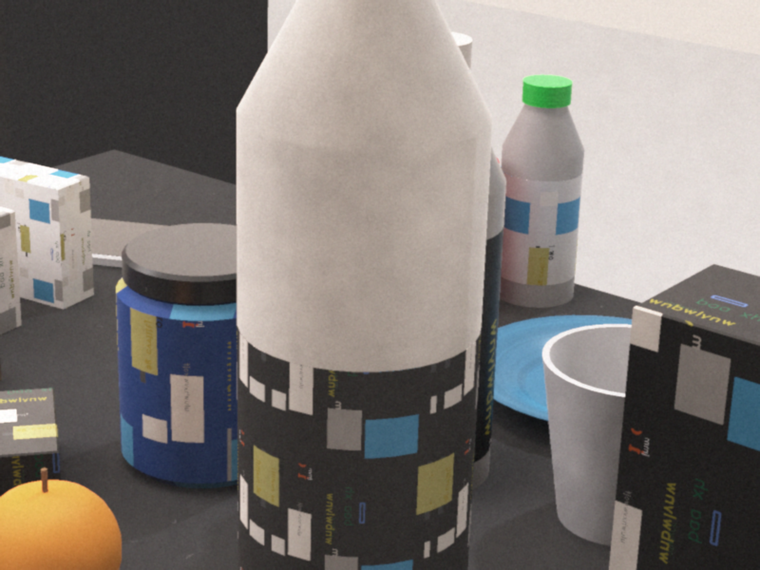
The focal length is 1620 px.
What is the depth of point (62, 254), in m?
0.977
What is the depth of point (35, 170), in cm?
99.1
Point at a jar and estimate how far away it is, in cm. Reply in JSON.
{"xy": [180, 354], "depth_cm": 75.5}
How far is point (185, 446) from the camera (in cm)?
77.2
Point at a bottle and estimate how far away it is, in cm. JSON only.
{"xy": [541, 197], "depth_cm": 98.8}
